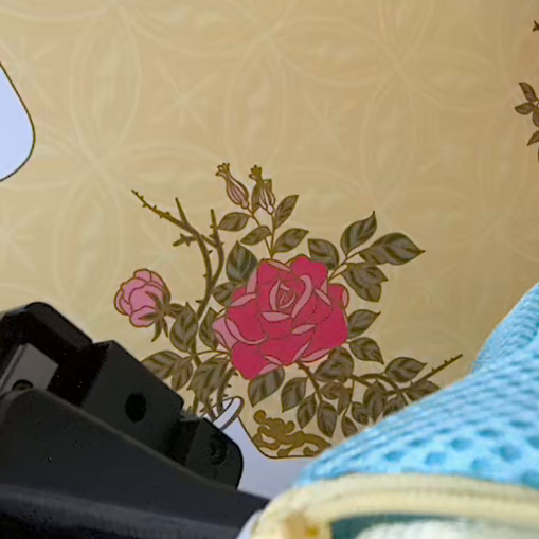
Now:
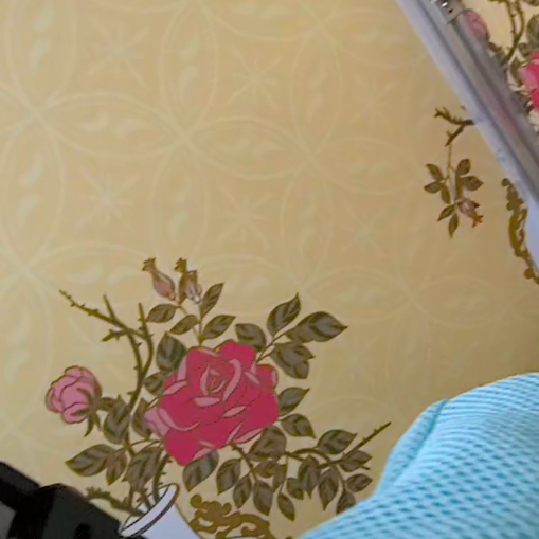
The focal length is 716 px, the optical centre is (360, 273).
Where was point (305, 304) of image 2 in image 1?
[381, 223]
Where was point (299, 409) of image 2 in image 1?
[368, 332]
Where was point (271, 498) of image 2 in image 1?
[335, 420]
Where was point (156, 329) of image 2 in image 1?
[227, 238]
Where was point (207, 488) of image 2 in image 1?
[271, 405]
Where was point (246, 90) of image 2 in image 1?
out of view
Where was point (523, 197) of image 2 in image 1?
out of view
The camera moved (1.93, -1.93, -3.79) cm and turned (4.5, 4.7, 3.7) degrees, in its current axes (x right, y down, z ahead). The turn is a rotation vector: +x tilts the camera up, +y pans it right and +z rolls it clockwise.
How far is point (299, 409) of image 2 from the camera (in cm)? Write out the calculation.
Same point in image 1: (368, 332)
Lens distortion: small, but non-square pixels can throw off triangulation
Depth by eye ≈ 75.4 cm
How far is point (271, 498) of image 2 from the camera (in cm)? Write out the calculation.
Same point in image 1: (335, 420)
Lens distortion: small, but non-square pixels can throw off triangulation
Depth by eye ≈ 74.4 cm
